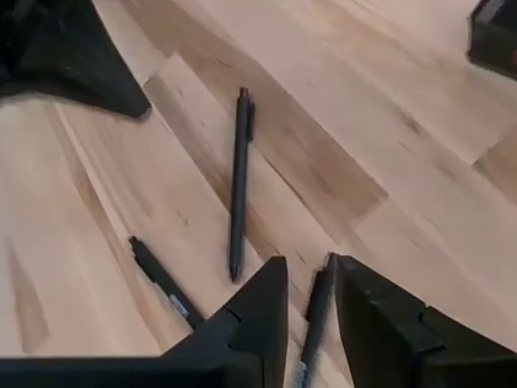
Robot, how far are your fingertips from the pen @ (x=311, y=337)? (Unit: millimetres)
Close to 132 mm.
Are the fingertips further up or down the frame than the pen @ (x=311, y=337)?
In the frame, the fingertips appear further up.
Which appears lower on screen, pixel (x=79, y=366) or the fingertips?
In the picture, pixel (x=79, y=366) appears lower than the fingertips.
